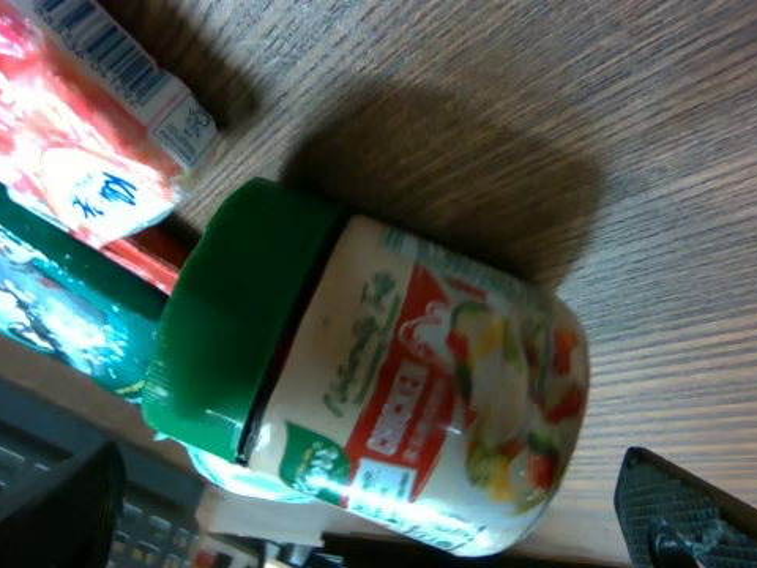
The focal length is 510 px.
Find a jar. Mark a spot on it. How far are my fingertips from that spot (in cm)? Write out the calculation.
Where the fingertips would meet: pixel (369, 470), depth ≈ 9.5 cm
Jar: pixel (369, 368), depth ≈ 9.8 cm
Forward = object depth − fingertip depth = 9.8 − 9.5 = 0.3 cm
Right of the fingertips ≈ 0.0 cm
Down from the fingertips ≈ -1.8 cm
Straight-line distance = √(forward² + right² + down²) = √(0.3² + 0.0² + (-1.8)²) = 1.8 cm
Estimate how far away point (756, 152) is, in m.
0.093
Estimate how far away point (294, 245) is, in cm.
10.3
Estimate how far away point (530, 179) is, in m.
0.113
